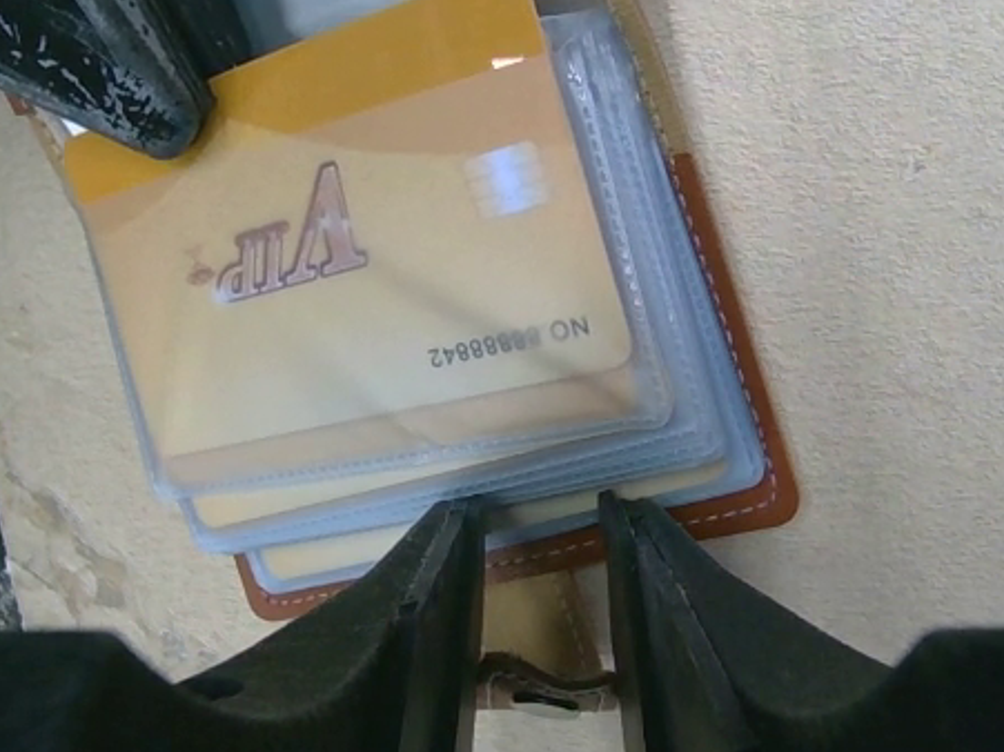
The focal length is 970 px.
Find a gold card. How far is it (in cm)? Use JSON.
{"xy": [366, 303], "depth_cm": 14.3}
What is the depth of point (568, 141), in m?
0.125
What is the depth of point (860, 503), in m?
0.145
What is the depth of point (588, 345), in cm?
13.4
